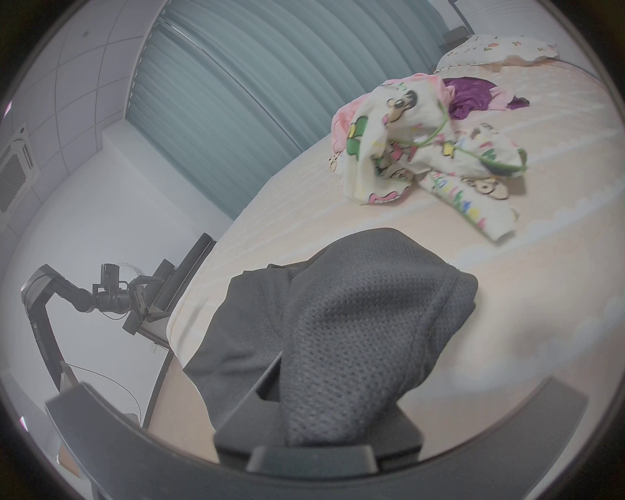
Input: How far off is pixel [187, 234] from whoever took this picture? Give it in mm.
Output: 2169
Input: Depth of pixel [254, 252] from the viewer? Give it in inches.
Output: 15.1
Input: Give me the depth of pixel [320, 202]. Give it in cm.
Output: 30.9
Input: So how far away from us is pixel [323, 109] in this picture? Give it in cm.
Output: 116.5
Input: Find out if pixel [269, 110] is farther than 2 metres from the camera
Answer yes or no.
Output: no
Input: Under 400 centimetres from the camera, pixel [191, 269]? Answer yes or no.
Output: yes
